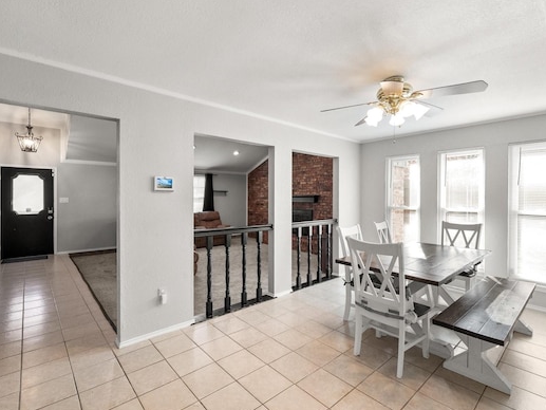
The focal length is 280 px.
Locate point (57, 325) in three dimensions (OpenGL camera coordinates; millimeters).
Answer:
(-2318, -1297, -2914)

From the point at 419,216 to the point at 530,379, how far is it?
2698 mm

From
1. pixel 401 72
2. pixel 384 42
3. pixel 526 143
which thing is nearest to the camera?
pixel 384 42

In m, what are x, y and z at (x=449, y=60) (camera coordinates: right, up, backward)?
(1.33, 1.10, -2.14)

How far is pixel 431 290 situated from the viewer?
3144 mm

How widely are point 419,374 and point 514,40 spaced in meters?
2.49

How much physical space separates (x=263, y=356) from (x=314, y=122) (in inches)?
116

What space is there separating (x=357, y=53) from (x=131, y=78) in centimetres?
193

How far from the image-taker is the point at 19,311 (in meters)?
3.25

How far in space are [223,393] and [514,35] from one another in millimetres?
3075

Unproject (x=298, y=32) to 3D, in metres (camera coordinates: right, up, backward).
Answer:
(0.16, 1.09, -1.75)

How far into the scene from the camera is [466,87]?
6.50ft

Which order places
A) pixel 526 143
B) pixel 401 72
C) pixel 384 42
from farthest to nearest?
1. pixel 526 143
2. pixel 401 72
3. pixel 384 42

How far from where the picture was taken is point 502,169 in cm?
383

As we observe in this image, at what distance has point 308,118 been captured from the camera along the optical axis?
3.72 m

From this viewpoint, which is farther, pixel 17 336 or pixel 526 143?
pixel 526 143

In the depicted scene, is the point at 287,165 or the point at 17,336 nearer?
the point at 17,336

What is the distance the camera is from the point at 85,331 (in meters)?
2.82

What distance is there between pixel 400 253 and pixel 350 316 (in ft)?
4.61

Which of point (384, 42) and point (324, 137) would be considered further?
point (324, 137)

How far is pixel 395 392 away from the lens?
2.02 m

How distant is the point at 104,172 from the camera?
22.7 feet

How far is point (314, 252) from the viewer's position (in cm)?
674
